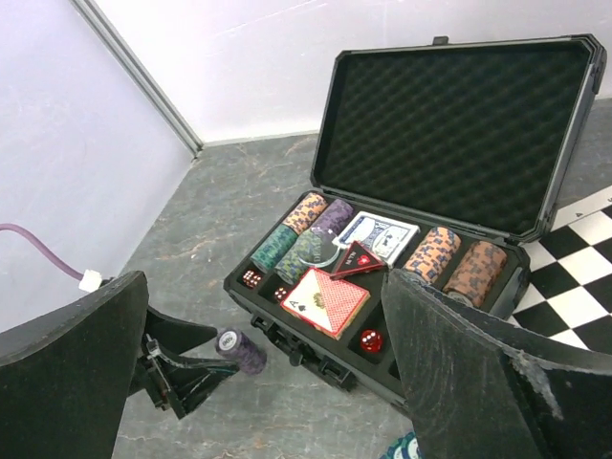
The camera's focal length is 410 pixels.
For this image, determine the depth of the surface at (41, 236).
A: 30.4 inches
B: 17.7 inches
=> A
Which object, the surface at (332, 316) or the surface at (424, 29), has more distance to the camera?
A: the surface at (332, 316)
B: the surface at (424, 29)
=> B
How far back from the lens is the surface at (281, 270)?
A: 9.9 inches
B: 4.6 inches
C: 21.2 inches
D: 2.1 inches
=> C
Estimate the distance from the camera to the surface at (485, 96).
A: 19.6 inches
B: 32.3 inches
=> A
